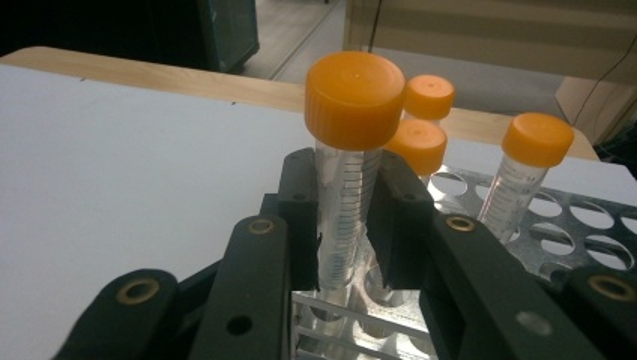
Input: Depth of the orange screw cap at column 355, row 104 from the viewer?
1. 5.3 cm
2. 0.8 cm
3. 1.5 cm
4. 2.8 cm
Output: 1
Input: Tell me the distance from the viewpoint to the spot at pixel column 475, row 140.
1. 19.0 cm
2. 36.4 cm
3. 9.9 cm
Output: 2
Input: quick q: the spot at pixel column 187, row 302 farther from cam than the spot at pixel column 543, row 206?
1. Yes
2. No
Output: 2
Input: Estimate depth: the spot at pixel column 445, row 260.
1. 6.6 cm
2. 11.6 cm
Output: 1
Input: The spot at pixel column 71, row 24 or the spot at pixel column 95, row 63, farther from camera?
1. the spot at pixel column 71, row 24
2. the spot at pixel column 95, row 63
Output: 1
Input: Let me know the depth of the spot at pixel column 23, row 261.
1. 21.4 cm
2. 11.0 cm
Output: 1
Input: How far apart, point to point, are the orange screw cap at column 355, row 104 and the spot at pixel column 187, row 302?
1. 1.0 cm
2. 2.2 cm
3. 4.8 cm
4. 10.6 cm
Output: 3
